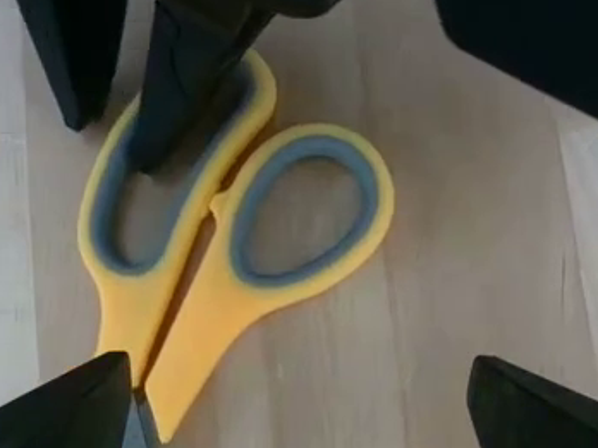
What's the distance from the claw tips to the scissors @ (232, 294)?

3 cm

